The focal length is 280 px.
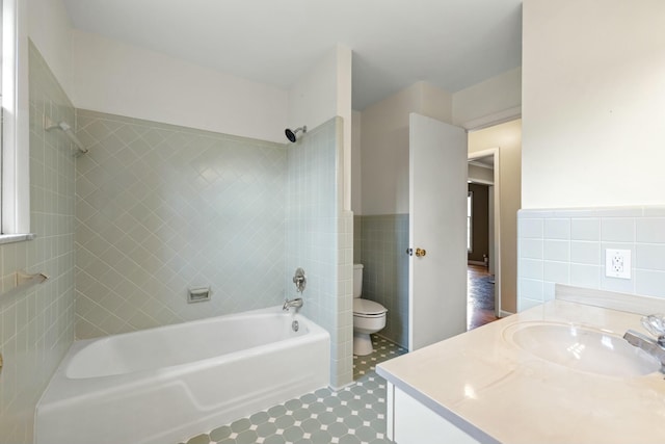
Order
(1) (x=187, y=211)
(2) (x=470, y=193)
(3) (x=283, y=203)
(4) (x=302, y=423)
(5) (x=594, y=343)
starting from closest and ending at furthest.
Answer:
(5) (x=594, y=343) → (4) (x=302, y=423) → (1) (x=187, y=211) → (3) (x=283, y=203) → (2) (x=470, y=193)

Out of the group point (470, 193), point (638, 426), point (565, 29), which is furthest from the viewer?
point (470, 193)

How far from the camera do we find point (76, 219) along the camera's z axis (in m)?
1.74

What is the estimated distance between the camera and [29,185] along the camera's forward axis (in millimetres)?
1086

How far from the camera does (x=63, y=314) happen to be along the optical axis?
5.01 ft

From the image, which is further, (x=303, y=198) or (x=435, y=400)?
(x=303, y=198)

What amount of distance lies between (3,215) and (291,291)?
1.78 meters

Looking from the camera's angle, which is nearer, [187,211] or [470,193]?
[187,211]

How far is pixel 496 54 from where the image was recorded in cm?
199

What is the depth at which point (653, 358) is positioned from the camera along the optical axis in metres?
0.78

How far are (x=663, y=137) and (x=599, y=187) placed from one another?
0.24m

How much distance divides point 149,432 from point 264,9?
230cm

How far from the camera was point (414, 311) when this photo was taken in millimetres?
2121

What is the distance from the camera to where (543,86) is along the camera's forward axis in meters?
1.34

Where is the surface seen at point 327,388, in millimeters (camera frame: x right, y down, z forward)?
(-32, 1138, 1894)

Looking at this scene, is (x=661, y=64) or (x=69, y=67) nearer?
(x=661, y=64)

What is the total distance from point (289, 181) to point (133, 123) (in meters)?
1.18

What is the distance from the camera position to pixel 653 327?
0.75 m

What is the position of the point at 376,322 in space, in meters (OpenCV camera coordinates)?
(0.36, 0.82, 2.26)

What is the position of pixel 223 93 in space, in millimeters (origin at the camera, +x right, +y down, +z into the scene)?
(-881, -1045, 2244)

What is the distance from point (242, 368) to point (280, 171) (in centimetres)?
158

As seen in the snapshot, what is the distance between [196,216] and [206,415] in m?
1.31

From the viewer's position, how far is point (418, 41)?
1.85m
